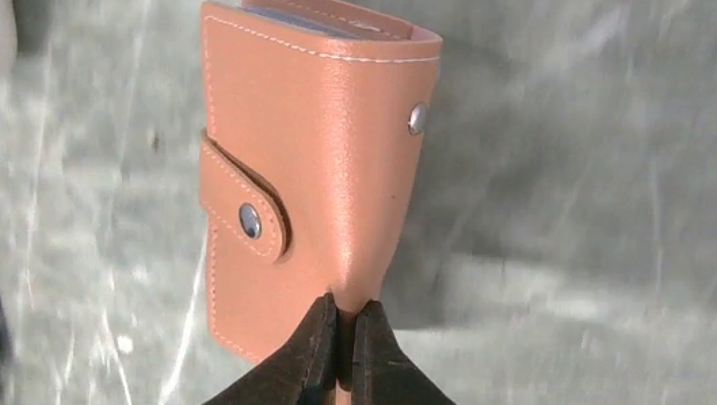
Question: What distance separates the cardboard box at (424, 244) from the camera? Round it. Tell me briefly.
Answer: I can't answer that: there isn't a cardboard box in the photo.

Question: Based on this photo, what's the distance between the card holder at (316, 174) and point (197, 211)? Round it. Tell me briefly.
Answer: Just about 8 cm.

